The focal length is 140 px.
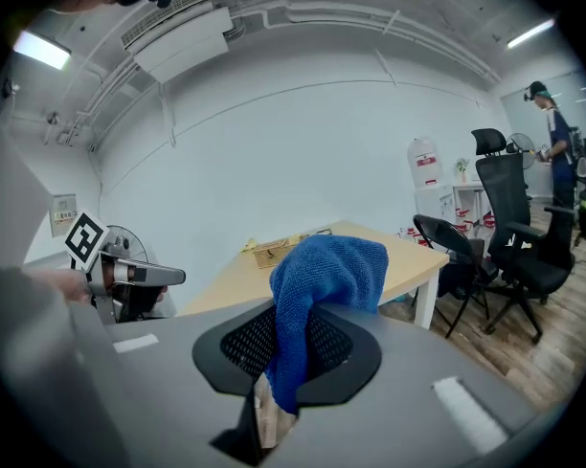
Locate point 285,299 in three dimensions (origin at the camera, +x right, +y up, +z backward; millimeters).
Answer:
(-4, -41, -86)

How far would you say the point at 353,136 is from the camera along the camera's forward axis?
45.25 inches

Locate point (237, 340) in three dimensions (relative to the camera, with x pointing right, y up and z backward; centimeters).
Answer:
(-2.8, -5.5, -6.3)

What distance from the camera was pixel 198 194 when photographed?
123.8cm

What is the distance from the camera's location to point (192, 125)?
43.92 inches

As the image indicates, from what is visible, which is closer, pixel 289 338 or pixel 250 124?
pixel 289 338

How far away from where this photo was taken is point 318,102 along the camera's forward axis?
1.088 meters

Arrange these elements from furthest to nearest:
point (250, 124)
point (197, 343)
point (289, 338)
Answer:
point (250, 124)
point (289, 338)
point (197, 343)

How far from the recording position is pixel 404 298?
103.4 centimetres

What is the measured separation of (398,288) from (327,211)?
40.13 inches

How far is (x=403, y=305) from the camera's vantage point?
96.8 centimetres

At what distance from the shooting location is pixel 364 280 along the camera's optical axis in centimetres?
10.0

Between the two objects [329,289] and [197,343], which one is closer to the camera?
[197,343]

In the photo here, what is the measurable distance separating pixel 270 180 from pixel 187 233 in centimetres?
101.3

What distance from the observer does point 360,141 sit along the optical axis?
115.7 centimetres

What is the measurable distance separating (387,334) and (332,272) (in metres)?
0.048

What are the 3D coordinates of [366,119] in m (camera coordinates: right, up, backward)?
(0.733, 1.138, -1.112)

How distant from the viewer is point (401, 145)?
115.1cm

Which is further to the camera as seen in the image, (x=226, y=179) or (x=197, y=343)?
(x=226, y=179)

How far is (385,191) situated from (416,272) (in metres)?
1.199

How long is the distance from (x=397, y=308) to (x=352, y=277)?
1.334 metres

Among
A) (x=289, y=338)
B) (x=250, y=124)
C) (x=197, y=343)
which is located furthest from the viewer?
(x=250, y=124)

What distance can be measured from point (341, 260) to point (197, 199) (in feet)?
5.061
